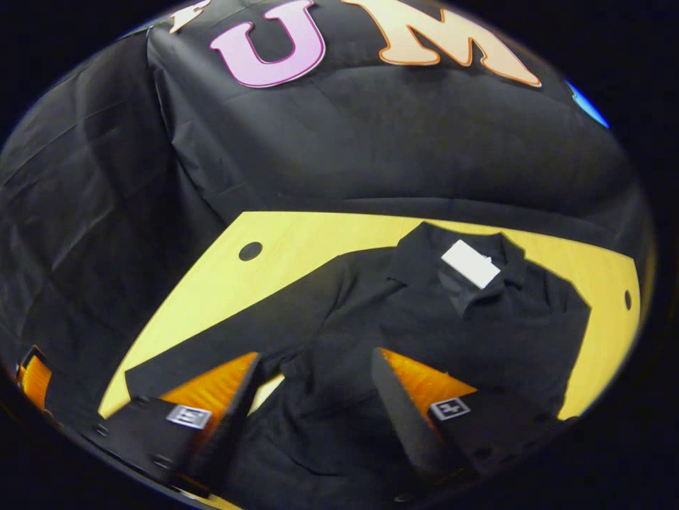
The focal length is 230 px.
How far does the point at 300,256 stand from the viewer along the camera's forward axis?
37.2 centimetres

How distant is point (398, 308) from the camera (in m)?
0.277

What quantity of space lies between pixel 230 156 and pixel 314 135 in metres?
0.275

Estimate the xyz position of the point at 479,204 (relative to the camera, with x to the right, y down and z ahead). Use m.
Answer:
(0.318, -0.135, 0.449)

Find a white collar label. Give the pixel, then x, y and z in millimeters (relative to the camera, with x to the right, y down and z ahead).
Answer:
(469,263), at (190, 9, 300)

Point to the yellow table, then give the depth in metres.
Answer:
(298,241), 0.401 metres

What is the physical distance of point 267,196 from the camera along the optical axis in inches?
25.77

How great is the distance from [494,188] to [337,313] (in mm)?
439

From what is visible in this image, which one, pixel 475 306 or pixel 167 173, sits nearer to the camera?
pixel 475 306

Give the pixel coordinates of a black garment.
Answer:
[482, 333]

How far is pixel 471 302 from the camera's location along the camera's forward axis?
0.248 metres

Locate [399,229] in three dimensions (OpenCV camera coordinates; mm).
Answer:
(103, -52, 390)

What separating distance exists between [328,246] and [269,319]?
16.1 cm

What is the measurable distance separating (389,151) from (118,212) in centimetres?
84.7

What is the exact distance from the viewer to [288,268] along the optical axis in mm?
358

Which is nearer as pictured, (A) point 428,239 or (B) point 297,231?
(A) point 428,239

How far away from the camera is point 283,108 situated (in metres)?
0.419

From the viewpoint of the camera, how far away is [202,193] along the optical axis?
632 millimetres

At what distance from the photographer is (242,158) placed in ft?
1.854

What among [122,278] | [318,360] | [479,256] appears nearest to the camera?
[318,360]
